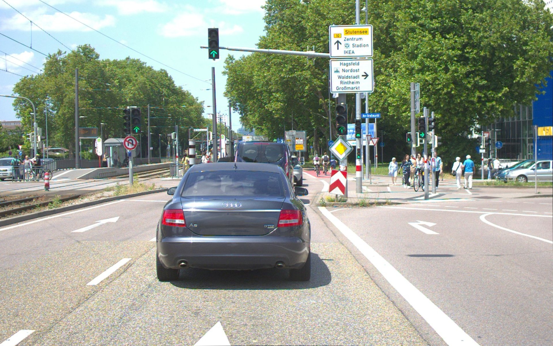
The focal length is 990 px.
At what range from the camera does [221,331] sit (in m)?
8.54

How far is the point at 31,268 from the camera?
1308 cm

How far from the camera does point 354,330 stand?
343 inches

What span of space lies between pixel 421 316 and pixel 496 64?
223ft

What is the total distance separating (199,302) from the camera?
1025cm

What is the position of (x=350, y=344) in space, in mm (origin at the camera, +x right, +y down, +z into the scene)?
(620, 1408, 8025)

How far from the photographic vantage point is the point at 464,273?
1286 cm

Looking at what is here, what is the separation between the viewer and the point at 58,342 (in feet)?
26.4

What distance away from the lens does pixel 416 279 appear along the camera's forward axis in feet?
40.0

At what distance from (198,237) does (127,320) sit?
6.07 feet

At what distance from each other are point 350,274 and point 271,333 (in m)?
4.34

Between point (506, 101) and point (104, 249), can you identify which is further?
point (506, 101)

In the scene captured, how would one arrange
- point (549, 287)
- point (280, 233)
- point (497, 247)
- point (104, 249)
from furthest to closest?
1. point (497, 247)
2. point (104, 249)
3. point (549, 287)
4. point (280, 233)

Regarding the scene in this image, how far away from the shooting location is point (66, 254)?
49.0ft

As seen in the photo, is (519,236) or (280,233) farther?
(519,236)

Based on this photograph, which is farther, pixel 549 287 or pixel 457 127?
pixel 457 127

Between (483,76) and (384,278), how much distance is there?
6528 cm

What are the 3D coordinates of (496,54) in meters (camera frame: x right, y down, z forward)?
(16.62, -8.53, 73.81)

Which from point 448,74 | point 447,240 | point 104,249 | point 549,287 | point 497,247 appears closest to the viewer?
point 549,287

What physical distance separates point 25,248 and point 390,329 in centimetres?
869

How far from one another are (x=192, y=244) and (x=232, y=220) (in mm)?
507

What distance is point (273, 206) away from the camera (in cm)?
1079

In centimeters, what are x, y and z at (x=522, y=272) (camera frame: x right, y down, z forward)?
(327, 135, 1301)
